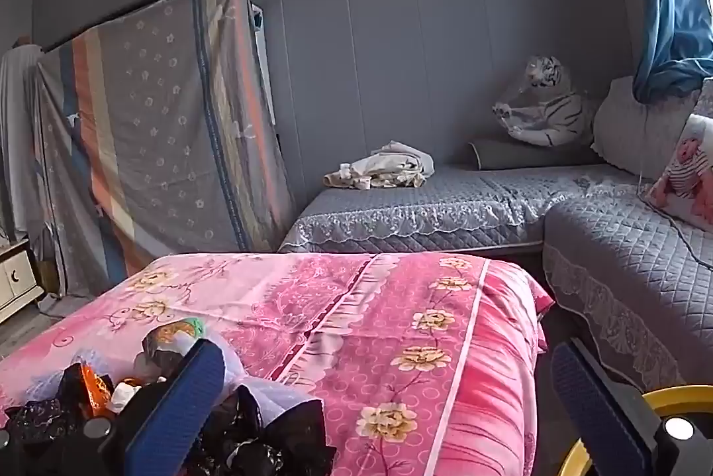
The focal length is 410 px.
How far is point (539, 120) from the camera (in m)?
2.020
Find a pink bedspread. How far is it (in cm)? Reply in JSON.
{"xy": [417, 352], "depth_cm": 39.2}
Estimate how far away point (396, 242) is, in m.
1.441
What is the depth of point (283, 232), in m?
1.981
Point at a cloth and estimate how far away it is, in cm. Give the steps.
Pixel: (395, 164)
Edges: (340, 167), (433, 163)
Size in the image = sqrt((433 - 340)**2 + (167 - 163)**2) = 93 px
True size ~ 44.6 cm
Depth = focal length * true size / size in the image = 410 * 44.6 / 93 = 196.6 cm
